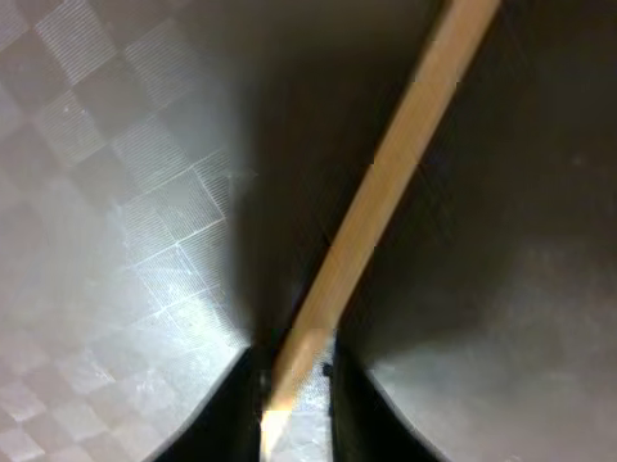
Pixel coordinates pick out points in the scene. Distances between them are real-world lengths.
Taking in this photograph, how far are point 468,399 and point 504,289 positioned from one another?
1.19 inches

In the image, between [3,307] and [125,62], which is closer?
[125,62]

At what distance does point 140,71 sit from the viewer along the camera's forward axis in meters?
0.080

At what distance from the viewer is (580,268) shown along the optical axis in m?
0.088

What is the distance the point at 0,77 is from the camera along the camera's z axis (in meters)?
0.082

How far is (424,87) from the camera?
0.075 meters

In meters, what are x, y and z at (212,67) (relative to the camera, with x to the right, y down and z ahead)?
(-0.018, -0.031, 0.079)

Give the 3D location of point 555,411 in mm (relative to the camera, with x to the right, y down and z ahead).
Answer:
(58, 43, 101)

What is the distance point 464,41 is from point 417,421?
8.6 centimetres

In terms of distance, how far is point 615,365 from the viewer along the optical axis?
0.313 feet

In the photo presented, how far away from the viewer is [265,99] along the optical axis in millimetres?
80

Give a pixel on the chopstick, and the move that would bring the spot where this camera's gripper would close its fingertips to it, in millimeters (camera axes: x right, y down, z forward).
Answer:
(396, 167), offset (22, -47, -15)

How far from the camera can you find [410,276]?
3.59 inches

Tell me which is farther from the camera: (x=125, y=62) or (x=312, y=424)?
(x=312, y=424)

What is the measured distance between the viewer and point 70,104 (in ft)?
0.272

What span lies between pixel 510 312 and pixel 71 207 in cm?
10.0

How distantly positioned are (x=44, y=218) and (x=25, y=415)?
64 mm
